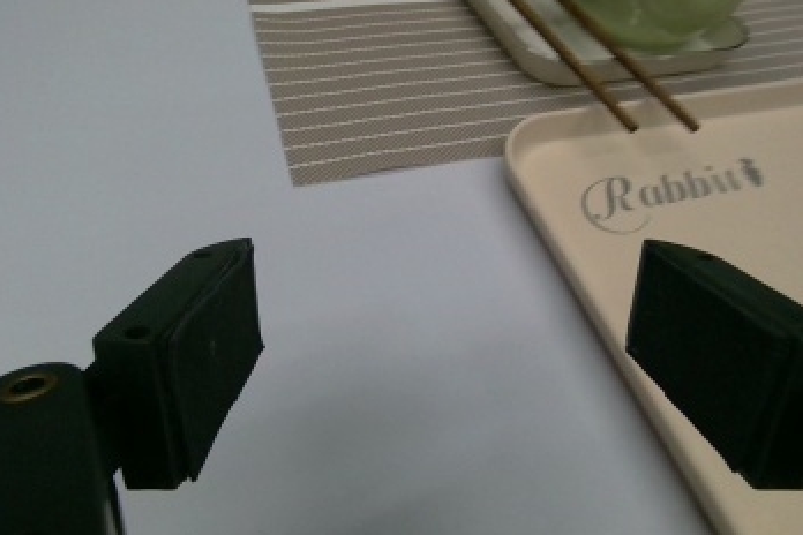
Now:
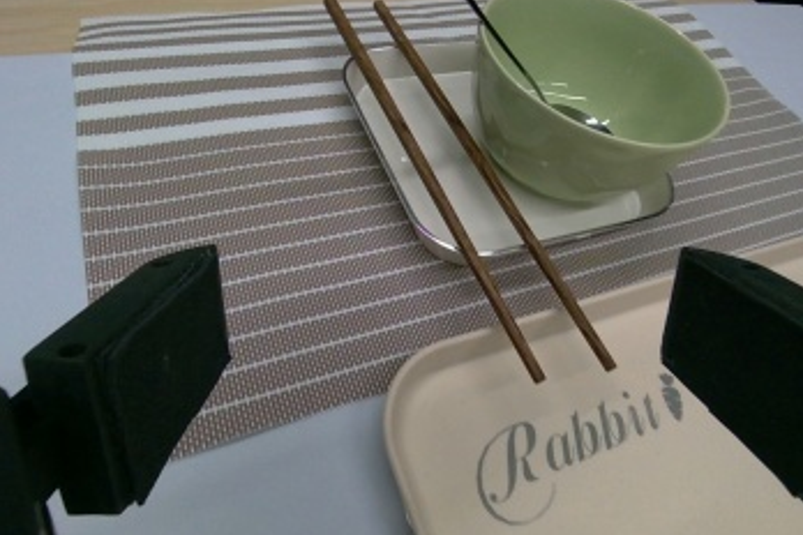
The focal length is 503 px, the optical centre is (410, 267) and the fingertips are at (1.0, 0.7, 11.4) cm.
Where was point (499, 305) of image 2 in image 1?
[595, 86]
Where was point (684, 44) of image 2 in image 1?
out of view
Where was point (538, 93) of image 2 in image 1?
out of view
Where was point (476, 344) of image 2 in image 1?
[575, 123]
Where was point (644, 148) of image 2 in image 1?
out of view
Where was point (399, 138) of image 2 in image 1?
out of view
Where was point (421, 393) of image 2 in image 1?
[531, 153]
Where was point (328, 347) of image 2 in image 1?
[454, 126]
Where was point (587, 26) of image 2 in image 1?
out of view
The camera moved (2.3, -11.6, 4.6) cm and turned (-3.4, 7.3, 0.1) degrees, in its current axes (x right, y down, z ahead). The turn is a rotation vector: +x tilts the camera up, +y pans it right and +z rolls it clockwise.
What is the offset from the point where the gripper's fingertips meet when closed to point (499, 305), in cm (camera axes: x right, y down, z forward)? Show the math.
Match in image 1: (595, 86)
Lens distortion: small
Without the rotation = (595, 86) rotated by (3.4, -7.3, -0.1) degrees = (528, 59)
Shift in y = 59 - 305 = -246 px
Pixels from centre = 59 - 267 = -208 px
Depth = (focal length × move down - pixels from centre × move ahead) / shift = (503 × (-11.6) - (-208) × 4.6) / (-246) = (-5834.8 - (-956.8)) / (-246) = -4878 / (-246) = 19.8 cm
Right of the camera = (x - centre x) × depth / focal length = (499 - 410) × 19.8 / 503 = 3.5 cm
Down from the camera = (y - centre y) × depth / focal length = (305 - 267) × 19.8 / 503 = 1.5 cm
Offset = (right, down, depth) - fingertips = (3.5, 1.5, 19.8) - (1.0, 0.7, 11.4) = (2.5, 0.8, 8.4) cm
Between the fingers? no
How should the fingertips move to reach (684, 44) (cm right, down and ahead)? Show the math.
Match in image 1: out of view, so can't triangulate
Depth ≈ 25.3 cm
Right of the camera ≈ 13.9 cm
Down from the camera ≈ -11.4 cm
Offset = (right, down, depth) - fingertips = (13.9, -11.4, 25.3) - (1.0, 0.7, 11.4) = (12.9, -12.1, 13.9) cm
Between the fingers? no
